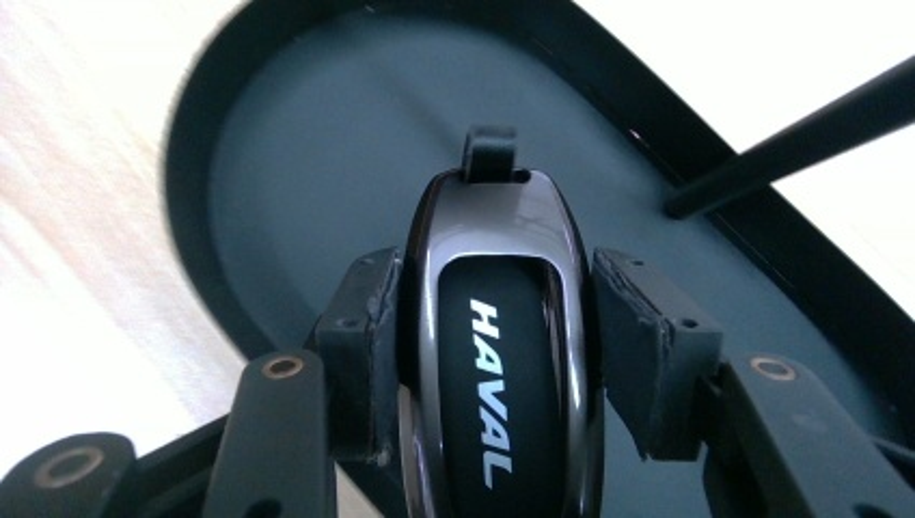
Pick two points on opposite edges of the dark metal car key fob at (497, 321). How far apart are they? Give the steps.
Real size ≈ 3.3 cm
Edge pixels: (402, 321), (585, 321)
Size in pixels = 585 − 402 = 183 px
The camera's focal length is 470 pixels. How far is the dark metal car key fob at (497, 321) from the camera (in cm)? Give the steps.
Depth = focal length × real size ÷ size in pixels = 470 × 3.3 ÷ 183 = 8.5 cm
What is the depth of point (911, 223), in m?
0.178
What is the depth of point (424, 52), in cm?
18.3
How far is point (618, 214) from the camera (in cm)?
17.5
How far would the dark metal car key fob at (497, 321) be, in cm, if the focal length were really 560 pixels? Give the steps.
Depth = focal length × real size ÷ size in pixels = 560 × 3.3 ÷ 183 = 10.1 cm
